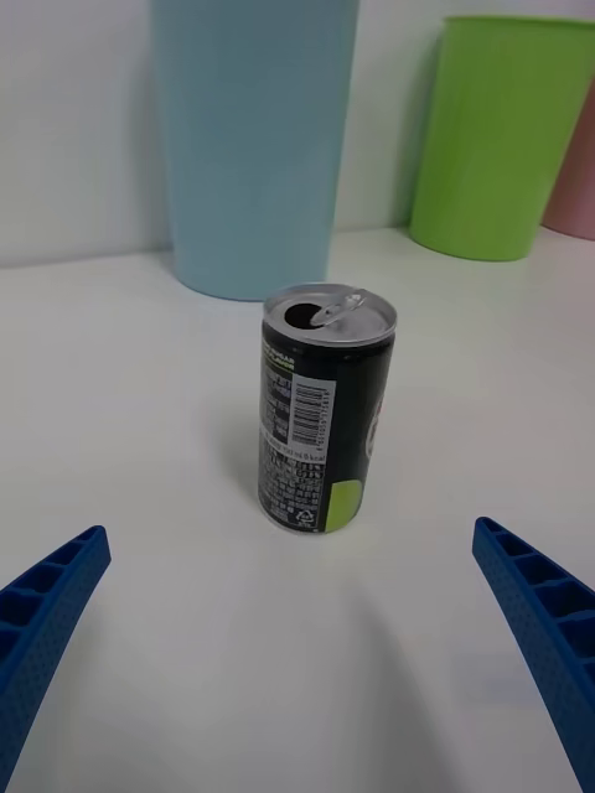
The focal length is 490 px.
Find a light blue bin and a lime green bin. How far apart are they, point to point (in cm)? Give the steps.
Light blue bin: pixel (254, 119), depth: about 34.8 cm
Lime green bin: pixel (502, 114), depth: about 47.8 cm
Difference across the image: about 24.8 cm
Depth difference = 47.8 - 34.8 = 13.0 cm
Straight-line distance = sqrt(difference across the image^2 + depth difference^2) = sqrt(24.8^2 + 13.0^2) = 28.0 cm
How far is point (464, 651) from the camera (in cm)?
18.3
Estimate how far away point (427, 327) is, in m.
0.405
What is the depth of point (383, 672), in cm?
17.6
